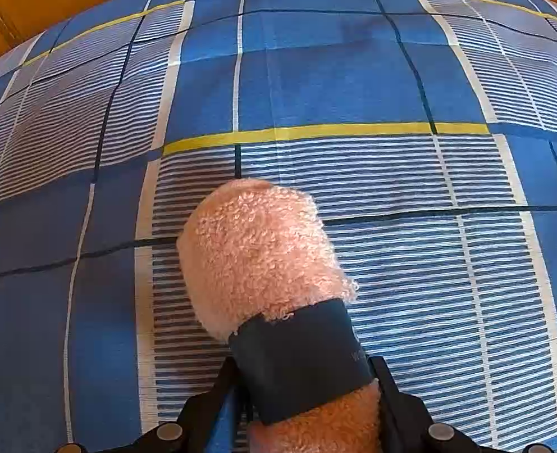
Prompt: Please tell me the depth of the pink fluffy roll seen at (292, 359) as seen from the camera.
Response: 88 mm

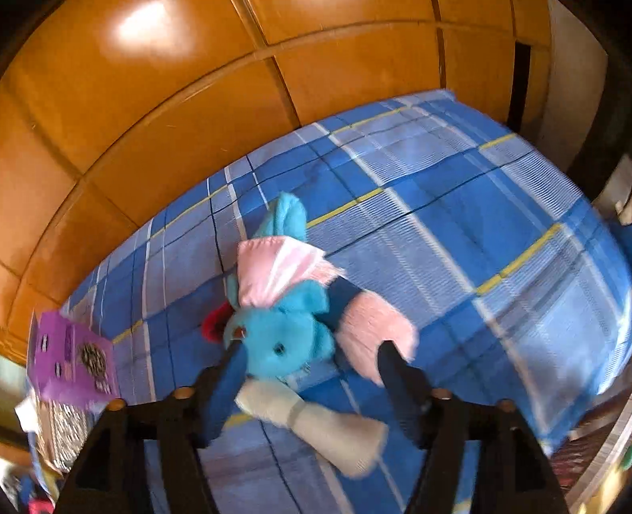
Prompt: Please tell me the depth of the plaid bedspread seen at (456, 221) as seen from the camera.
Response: 228 mm

